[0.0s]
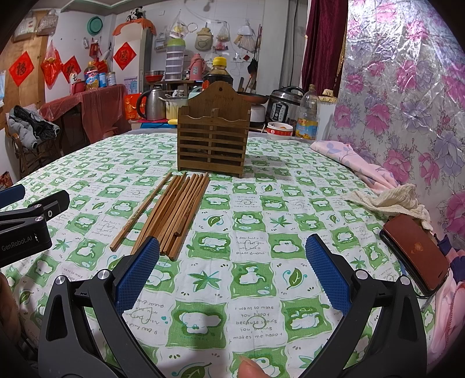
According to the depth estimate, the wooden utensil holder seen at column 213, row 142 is 347 mm from the camera.
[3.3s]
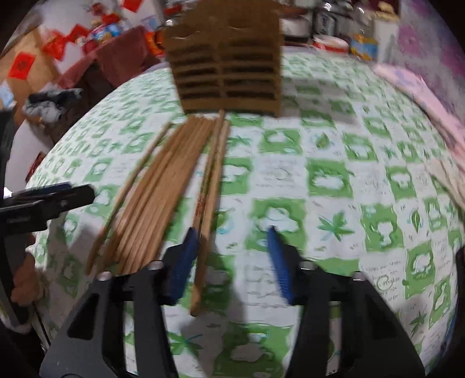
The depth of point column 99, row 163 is 206 mm.
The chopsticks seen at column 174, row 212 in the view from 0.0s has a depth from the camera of 234 mm.
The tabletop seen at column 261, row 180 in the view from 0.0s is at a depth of 360 mm.
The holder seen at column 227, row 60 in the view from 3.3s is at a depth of 170 mm.
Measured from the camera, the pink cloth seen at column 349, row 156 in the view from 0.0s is 492 mm away.
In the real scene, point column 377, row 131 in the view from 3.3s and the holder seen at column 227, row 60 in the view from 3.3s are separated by 212 mm, point to point.
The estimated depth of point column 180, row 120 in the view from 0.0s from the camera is 329 mm.
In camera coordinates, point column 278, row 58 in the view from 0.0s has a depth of 1815 mm.
